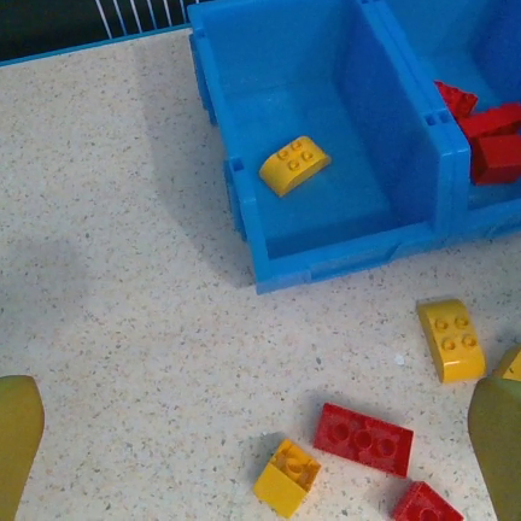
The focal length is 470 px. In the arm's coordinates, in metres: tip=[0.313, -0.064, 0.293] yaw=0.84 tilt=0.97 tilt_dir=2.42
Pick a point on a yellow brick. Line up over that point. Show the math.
Yellow brick: at (448, 327)
Where the gripper would land: (261, 463)
Gap right in the picture: about 0.145 m
Gap up in the picture: about 0.093 m
Picture right, in the arm's axes = (cos(yaw), sin(yaw)) = (cos(0.84), sin(0.84)) = (0.667, 0.745)
Picture up, in the arm's axes = (-sin(yaw), cos(yaw)) = (-0.745, 0.667)
Move = gap right * picture right + gap up * picture up = 0.145 * (0.667, 0.745) + 0.093 * (-0.745, 0.667) = (0.027, 0.170) m
New position = tip + move = (0.313, -0.064) + (0.027, 0.170) = (0.340, 0.106) m
Distance to move = sqrt(0.027^2 + 0.170^2) = 0.172 m
Already lined up (within 0.02 m)? 0.172 >= 0.02, so no
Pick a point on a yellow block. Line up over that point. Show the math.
Yellow block: at (300, 159)
Where the gripper would land: (261, 463)
Gap right in the picture: about 0.038 m
Gap up in the picture: about 0.250 m
Picture right, in the arm's axes = (cos(yaw), sin(yaw)) = (cos(0.84), sin(0.84)) = (0.667, 0.745)
Picture up, in the arm's axes = (-sin(yaw), cos(yaw)) = (-0.745, 0.667)
Move = gap right * picture right + gap up * picture up = 0.038 * (0.667, 0.745) + 0.250 * (-0.745, 0.667) = (-0.161, 0.195) m
New position = tip + move = (0.313, -0.064) + (-0.161, 0.195) = (0.152, 0.131) m
Distance to move = sqrt((-0.161)^2 + 0.195^2) = 0.253 m
Already lined up (within 0.02 m)? 0.253 >= 0.02, so no
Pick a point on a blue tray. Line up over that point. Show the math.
Blue tray: at (333, 59)
Where the gripper would land: (261, 463)
Gap right in the picture: about 0.076 m
Gap up in the picture: about 0.361 m
Picture right, in the arm's axes = (cos(yaw), sin(yaw)) = (cos(0.84), sin(0.84)) = (0.667, 0.745)
Picture up, in the arm's axes = (-sin(yaw), cos(yaw)) = (-0.745, 0.667)
Move = gap right * picture right + gap up * picture up = 0.076 * (0.667, 0.745) + 0.361 * (-0.745, 0.667) = (-0.218, 0.297) m
New position = tip + move = (0.313, -0.064) + (-0.218, 0.297) = (0.095, 0.233) m
Distance to move = sqrt((-0.218)^2 + 0.297^2) = 0.368 m
Already lined up (within 0.02 m)? 0.368 >= 0.02, so no
